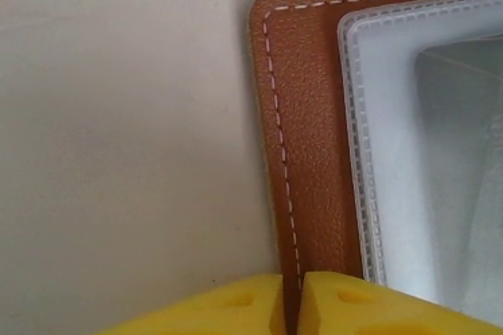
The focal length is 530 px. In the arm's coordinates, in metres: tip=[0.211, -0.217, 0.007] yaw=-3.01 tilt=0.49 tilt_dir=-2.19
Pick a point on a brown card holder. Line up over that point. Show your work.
Brown card holder: pixel (292, 19)
Spot straight below the gripper: (294, 292)
Error right in the picture ~ -0.002 m
Error up in the picture ~ 0.048 m
Picture right, in the arm's axes = (cos(yaw), sin(yaw)) = (cos(-3.01), sin(-3.01)) = (-0.991, -0.131)
Picture up, in the arm's axes = (-sin(yaw), cos(yaw)) = (0.131, -0.991)
Move = error right * picture right + error up * picture up = -0.002 * (-0.991, -0.131) + 0.048 * (0.131, -0.991) = (0.008, -0.047) m
New position = tip + move = (0.211, -0.217) + (0.008, -0.047) = (0.219, -0.264) m
Distance to move = sqrt(0.008**2 + (-0.047)**2) = 0.048 m
Lined up to begin with (within 0.02 m)? 0.048 >= 0.02, so no
